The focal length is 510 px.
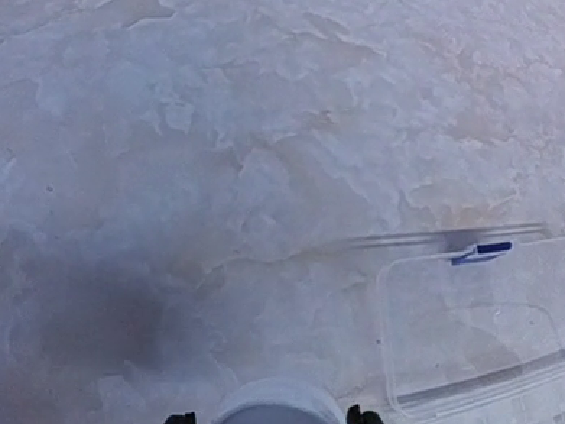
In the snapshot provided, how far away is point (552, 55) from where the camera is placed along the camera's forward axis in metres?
0.349

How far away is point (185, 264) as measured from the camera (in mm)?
211

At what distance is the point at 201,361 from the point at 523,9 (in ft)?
1.194

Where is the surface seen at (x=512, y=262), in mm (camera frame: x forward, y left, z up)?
(254, -123, -28)

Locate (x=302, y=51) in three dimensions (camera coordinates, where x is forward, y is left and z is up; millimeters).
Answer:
(278, -12, 90)

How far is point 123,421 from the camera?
17.8 centimetres

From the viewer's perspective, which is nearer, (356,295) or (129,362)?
(129,362)

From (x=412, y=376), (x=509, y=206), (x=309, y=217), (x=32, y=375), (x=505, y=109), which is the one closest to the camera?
(x=32, y=375)

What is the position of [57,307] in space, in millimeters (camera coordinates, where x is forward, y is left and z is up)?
(189, 90, -39)

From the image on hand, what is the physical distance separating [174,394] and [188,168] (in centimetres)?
10.0

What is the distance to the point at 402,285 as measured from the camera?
23.2 centimetres

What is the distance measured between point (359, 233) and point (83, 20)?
185mm

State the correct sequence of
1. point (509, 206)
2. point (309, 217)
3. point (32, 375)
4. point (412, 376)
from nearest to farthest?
1. point (32, 375)
2. point (412, 376)
3. point (309, 217)
4. point (509, 206)

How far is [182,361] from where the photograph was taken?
194mm

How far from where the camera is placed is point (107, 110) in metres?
0.232

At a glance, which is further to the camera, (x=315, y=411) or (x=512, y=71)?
(x=512, y=71)

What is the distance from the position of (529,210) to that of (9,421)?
280 mm

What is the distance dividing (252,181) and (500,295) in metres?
0.138

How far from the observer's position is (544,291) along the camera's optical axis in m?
0.251

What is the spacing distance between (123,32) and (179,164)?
8.8 centimetres

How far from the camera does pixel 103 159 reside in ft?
0.727

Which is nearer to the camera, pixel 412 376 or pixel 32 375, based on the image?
pixel 32 375

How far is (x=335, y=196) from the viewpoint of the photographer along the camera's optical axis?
0.799 feet
